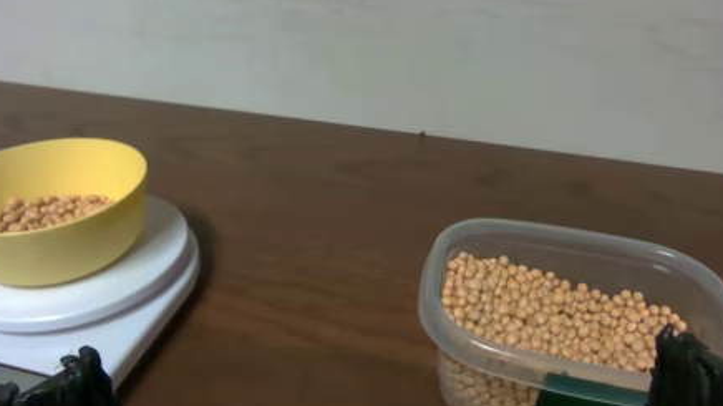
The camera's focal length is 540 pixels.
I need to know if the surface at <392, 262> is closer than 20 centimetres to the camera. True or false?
false
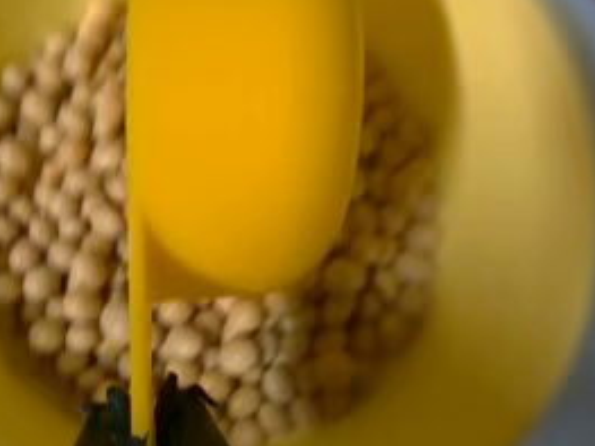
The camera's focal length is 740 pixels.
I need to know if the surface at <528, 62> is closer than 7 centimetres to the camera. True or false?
false
